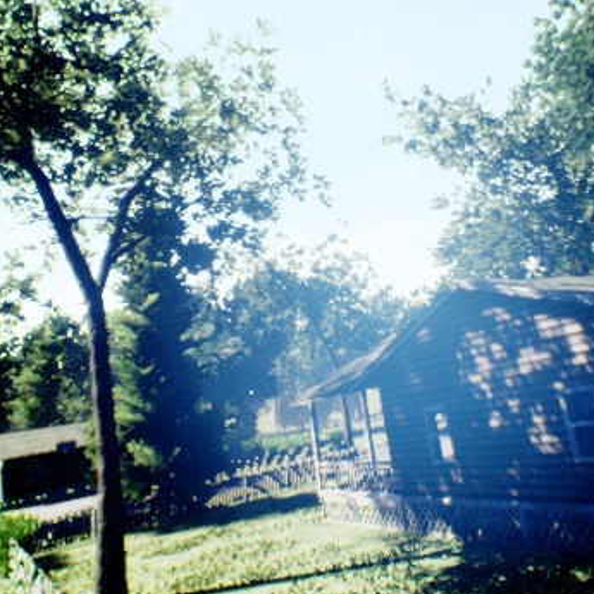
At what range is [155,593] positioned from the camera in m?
17.0

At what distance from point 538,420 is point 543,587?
350cm

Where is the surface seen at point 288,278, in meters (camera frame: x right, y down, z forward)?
(-0.52, -2.12, 55.09)

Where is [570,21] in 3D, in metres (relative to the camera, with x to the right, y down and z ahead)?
(8.86, -8.92, 15.74)

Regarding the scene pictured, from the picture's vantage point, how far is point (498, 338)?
14.1 m

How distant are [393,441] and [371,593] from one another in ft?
18.5

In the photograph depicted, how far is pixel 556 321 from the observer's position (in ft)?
40.8

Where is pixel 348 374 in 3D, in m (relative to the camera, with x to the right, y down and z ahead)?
(2.18, 2.94, 22.31)

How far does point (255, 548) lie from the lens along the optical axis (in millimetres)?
19875

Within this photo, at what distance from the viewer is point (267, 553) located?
19.0 meters

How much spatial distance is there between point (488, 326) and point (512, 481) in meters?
3.85

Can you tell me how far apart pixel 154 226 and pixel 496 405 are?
38.6ft

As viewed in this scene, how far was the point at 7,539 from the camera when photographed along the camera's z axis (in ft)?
79.1

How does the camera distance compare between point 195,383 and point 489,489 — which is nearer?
point 489,489

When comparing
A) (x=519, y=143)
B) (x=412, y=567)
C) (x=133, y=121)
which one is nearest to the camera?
(x=412, y=567)

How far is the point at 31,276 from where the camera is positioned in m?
51.2

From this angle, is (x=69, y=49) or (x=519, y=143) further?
(x=519, y=143)

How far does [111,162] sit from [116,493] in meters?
15.1

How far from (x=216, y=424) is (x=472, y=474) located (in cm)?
1653

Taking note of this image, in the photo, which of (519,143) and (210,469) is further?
(519,143)

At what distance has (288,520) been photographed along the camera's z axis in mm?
23345

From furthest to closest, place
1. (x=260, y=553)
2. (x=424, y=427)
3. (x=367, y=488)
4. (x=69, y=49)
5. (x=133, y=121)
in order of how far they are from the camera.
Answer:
(x=367, y=488), (x=260, y=553), (x=424, y=427), (x=133, y=121), (x=69, y=49)

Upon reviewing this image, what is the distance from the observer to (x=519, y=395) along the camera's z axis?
44.5 feet
